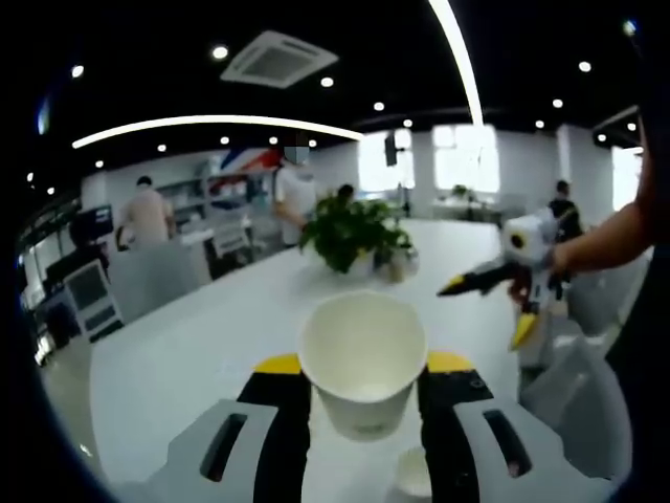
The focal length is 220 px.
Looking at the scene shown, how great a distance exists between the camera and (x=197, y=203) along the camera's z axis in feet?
12.658

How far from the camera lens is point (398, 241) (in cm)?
74.6

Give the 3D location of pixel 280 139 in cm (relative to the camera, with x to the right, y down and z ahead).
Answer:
(-217.3, -328.0, 532.8)

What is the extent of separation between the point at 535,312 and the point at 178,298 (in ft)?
3.863

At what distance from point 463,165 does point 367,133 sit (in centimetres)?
269.4

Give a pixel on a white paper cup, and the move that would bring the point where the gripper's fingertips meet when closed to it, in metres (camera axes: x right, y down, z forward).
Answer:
(363, 354), offset (0.006, 0.008, 0.002)

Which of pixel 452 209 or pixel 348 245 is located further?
pixel 452 209

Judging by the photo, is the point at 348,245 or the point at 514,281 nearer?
the point at 514,281

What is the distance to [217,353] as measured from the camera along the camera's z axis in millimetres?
453

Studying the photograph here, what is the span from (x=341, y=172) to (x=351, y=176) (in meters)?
0.350

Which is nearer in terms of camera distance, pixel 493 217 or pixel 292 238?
pixel 292 238

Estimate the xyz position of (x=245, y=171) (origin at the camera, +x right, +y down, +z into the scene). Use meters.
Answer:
(-2.843, -2.182, 4.823)

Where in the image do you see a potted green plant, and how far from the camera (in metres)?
(351,233), 0.685 metres

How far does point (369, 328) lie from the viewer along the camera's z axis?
0.401ft

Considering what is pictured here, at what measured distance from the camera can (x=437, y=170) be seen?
4.991 m

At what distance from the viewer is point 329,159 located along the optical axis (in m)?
6.270

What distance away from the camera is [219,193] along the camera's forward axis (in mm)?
4286

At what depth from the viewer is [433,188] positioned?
5.166m

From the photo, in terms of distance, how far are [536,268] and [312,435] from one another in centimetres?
43.0
